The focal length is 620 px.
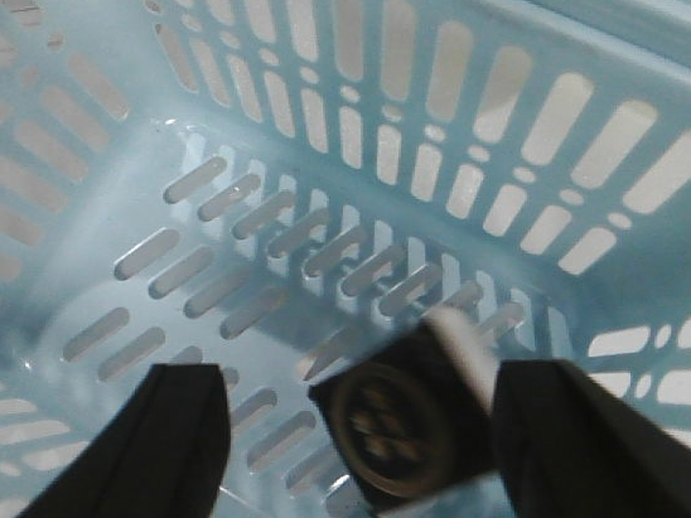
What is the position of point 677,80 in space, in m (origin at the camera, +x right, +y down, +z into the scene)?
(0.086, -0.046, 0.161)

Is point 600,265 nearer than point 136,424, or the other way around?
point 136,424

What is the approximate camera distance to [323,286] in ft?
1.03

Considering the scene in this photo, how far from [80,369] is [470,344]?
7.97 inches

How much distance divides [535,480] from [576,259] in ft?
0.67

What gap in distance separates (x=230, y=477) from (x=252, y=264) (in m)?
0.10

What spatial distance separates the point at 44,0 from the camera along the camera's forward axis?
0.25 m

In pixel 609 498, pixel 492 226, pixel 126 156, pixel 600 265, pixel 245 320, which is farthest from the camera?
pixel 126 156

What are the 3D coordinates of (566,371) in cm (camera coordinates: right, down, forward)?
(3.8, 1.9, 10.7)

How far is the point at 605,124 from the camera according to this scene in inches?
7.44

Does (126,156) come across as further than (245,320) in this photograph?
Yes

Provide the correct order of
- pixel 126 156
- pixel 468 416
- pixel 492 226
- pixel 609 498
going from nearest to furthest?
1. pixel 609 498
2. pixel 468 416
3. pixel 492 226
4. pixel 126 156

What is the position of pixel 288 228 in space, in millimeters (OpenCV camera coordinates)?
(-30, -16, 324)

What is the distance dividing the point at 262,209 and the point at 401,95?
124mm

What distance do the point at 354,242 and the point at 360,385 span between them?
0.11 metres

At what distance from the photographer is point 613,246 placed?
0.25 m

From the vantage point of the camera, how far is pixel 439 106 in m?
0.22

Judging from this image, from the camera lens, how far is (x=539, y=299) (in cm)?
30.9

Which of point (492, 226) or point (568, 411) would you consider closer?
point (568, 411)

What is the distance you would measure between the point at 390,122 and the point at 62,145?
0.16m

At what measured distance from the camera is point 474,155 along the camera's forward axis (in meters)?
0.24

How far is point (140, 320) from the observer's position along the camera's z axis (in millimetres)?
316

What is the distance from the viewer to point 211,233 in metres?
0.33
